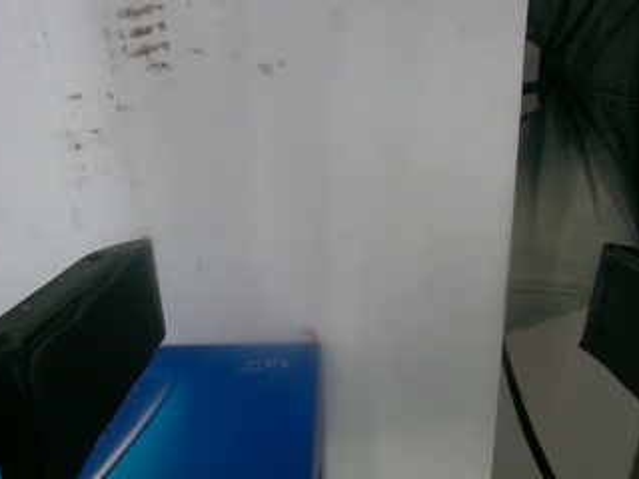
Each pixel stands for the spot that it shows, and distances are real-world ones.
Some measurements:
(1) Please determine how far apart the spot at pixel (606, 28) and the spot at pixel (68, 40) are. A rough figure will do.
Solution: 43 centimeters
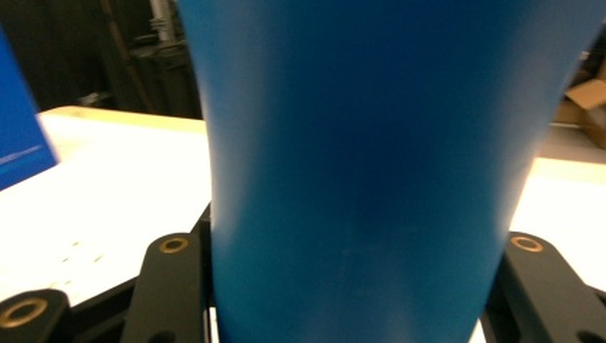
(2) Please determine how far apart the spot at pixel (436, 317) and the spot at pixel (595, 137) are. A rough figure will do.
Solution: 261 centimeters
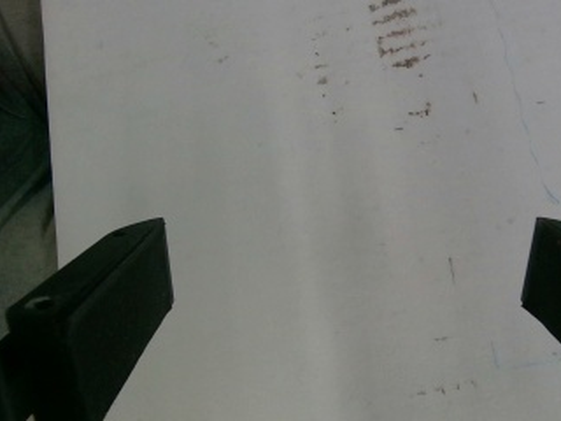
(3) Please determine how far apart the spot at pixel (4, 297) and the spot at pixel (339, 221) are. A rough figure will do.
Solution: 30 centimeters
